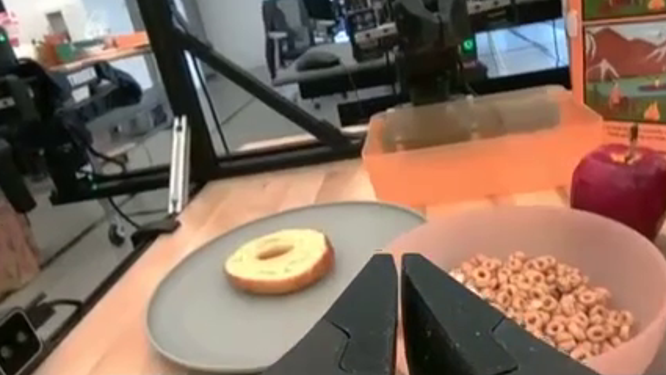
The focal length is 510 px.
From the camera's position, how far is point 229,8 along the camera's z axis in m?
5.35

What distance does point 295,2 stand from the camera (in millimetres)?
5342

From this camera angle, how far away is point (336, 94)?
128.9 centimetres

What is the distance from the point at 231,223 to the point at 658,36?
0.52 metres

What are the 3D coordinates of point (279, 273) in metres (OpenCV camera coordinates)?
(-0.046, 0.075, 0.448)

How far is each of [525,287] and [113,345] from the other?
1.103 ft

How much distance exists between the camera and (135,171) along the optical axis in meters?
0.88

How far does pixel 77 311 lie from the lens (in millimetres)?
505

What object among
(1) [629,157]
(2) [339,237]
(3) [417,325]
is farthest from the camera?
(2) [339,237]

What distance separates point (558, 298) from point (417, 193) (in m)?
0.26

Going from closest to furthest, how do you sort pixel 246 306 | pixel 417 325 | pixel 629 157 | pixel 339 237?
pixel 417 325
pixel 629 157
pixel 246 306
pixel 339 237

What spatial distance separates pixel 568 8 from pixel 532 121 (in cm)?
15.2

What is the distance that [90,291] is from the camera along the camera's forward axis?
1.775ft

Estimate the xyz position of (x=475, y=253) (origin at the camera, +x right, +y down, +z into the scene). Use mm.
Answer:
(104, 48, 367)

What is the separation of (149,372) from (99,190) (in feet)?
1.79

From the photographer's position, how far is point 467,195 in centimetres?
55.4

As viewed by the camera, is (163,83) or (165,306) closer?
(165,306)

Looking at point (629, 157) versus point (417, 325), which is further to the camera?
point (629, 157)

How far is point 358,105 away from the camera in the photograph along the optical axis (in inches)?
50.80

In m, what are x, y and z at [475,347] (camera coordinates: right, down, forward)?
(0.019, 0.021, 0.066)

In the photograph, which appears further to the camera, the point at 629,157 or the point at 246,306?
the point at 246,306

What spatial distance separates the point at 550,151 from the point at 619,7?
18.4cm

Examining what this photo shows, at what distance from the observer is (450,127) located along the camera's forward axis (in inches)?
28.02
